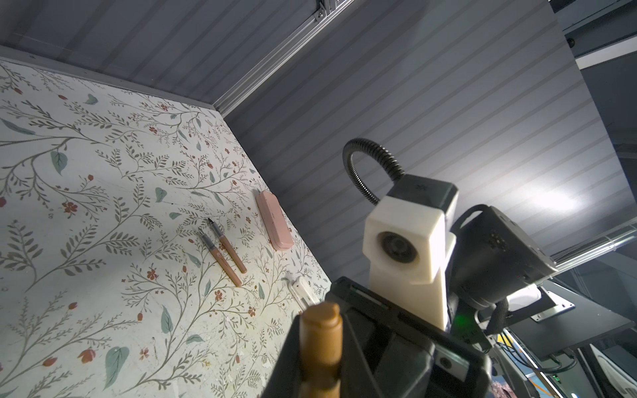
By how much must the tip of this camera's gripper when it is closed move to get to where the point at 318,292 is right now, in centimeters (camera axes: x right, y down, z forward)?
(0.0, 21.0, 57.1)

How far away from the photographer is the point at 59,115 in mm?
294

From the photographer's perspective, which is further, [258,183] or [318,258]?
[318,258]

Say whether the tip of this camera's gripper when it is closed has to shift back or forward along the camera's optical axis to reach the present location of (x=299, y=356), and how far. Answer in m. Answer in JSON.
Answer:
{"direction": "back", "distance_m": 0.024}

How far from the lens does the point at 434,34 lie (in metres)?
0.64

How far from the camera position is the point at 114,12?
0.34 m

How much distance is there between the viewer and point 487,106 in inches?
26.05

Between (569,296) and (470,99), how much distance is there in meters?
0.64

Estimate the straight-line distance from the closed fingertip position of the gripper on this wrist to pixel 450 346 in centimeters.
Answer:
7.8

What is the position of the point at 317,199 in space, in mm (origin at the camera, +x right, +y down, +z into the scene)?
(-3, 3, 792)

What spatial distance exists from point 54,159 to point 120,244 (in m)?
0.12

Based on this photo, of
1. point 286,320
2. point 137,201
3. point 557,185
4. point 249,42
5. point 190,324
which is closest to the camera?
point 190,324

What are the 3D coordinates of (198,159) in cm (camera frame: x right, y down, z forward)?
(-26.8, -8.4, 50.2)

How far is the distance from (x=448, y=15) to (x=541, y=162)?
0.49 m

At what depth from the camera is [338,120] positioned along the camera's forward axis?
28.66 inches

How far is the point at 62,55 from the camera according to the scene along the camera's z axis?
1.153 feet

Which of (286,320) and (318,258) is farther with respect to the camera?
(318,258)

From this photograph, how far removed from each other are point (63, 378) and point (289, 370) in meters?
0.26

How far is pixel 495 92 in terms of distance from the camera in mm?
652

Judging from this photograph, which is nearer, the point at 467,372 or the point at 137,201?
the point at 467,372

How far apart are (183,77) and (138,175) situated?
32.6 cm

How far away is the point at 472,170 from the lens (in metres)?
0.70

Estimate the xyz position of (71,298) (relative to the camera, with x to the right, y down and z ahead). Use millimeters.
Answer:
(-241, 91, 218)

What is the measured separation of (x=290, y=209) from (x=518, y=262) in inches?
27.93

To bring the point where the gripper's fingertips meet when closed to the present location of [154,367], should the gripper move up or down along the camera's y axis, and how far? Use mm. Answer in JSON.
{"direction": "down", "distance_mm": 123}

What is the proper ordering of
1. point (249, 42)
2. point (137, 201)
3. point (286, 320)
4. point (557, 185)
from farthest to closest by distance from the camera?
point (557, 185), point (249, 42), point (286, 320), point (137, 201)

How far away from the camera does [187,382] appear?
26.5 cm
